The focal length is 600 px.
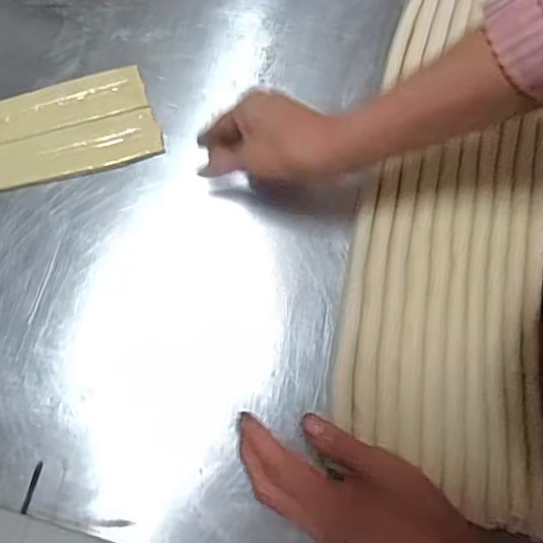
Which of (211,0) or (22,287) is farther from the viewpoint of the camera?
(211,0)

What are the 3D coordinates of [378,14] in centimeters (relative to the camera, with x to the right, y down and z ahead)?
(10.4, -24.8, 56.1)

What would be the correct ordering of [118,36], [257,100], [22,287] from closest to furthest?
[257,100]
[22,287]
[118,36]

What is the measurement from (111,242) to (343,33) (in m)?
0.295

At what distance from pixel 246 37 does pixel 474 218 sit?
26.1 cm

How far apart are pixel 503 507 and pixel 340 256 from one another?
0.668 ft

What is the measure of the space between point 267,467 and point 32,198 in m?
0.291

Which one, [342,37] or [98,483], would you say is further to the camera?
[342,37]

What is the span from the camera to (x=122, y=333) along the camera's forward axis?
1.579 feet

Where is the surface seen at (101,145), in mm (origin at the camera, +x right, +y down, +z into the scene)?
(-152, -111, 513)

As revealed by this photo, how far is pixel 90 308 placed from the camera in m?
0.482

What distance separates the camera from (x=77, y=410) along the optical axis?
47.2 cm

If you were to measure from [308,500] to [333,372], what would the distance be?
4.60 inches

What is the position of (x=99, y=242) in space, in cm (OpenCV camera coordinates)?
(-14.6, -2.5, 50.0)

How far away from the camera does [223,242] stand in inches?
20.25

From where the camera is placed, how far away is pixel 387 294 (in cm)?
50.1

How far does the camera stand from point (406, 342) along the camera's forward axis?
1.608ft

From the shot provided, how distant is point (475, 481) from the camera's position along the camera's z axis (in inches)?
17.94

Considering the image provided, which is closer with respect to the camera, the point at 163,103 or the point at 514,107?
the point at 514,107

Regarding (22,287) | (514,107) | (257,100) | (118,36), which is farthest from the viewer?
(118,36)

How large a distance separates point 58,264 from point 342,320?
0.783 feet

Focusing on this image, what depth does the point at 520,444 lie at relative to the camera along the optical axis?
1.535 ft

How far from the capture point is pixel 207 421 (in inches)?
18.84
